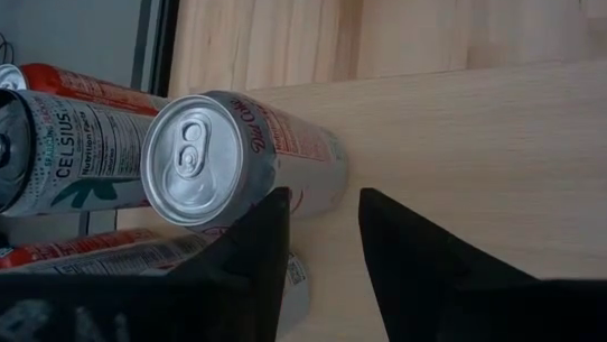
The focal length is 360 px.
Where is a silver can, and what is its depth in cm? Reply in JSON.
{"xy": [49, 162], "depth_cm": 14.3}
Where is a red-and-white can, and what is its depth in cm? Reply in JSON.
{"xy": [41, 77], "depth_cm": 20.8}
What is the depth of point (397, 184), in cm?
23.3
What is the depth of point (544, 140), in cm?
19.7
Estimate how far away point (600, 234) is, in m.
0.18
